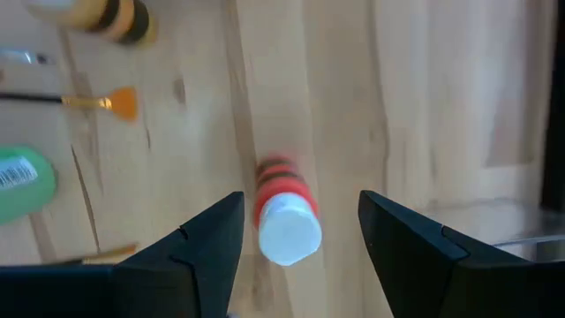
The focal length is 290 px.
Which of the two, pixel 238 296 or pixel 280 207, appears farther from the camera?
pixel 238 296

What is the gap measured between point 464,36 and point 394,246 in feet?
0.639

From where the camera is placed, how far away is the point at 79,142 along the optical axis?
20.6 cm

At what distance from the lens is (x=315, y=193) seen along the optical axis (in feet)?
0.733

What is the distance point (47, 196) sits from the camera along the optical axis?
20.4 cm

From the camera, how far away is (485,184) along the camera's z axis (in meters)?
0.229

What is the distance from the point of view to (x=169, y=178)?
21.5cm

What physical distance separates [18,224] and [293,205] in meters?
0.226

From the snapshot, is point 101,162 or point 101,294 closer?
point 101,294

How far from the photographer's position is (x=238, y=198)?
9.8 centimetres

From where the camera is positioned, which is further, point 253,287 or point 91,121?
point 253,287

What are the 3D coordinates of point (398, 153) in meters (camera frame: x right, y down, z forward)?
(0.091, -0.002, 0.221)

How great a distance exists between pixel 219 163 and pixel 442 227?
16.5 centimetres

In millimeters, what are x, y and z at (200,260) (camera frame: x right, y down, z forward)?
(-17, 23, 62)

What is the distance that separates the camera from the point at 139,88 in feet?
0.659

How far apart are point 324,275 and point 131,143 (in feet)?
0.601

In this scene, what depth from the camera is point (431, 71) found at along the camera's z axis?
210 millimetres
